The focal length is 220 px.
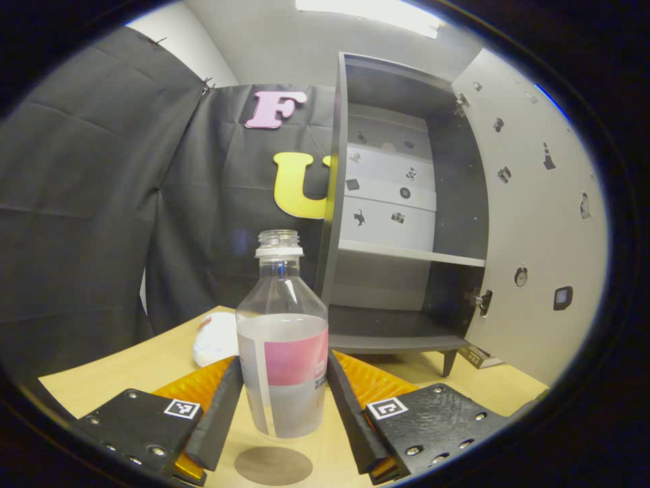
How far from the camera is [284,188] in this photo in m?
0.839

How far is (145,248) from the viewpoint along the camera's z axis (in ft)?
2.328

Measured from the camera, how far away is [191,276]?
79.9 cm

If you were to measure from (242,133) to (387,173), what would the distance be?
0.702 m

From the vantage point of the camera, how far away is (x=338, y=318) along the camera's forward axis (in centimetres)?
49.8

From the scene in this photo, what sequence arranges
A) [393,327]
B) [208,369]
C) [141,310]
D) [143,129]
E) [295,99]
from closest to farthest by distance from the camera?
[208,369] < [393,327] < [143,129] < [141,310] < [295,99]

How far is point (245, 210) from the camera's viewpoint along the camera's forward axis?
2.713ft

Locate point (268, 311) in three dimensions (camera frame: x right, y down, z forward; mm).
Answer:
(-28, 40, 104)

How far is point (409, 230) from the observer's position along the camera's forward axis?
2.216ft

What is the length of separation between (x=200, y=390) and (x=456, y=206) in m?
0.706

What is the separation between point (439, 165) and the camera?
2.149 ft

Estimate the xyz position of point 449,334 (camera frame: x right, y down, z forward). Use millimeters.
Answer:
(319, 242, 425)

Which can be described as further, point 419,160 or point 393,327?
point 419,160

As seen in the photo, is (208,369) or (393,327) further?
(393,327)

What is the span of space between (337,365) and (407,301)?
1.982 ft

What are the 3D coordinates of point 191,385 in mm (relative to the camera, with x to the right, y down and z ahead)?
(-66, 87, 75)

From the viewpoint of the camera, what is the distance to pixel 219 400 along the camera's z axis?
6.8cm

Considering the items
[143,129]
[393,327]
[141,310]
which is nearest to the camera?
[393,327]

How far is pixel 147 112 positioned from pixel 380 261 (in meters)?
1.205

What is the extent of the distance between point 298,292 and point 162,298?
1026mm

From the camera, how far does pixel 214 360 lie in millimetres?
335

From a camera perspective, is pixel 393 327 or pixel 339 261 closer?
pixel 393 327

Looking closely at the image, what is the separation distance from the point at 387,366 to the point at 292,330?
537 millimetres
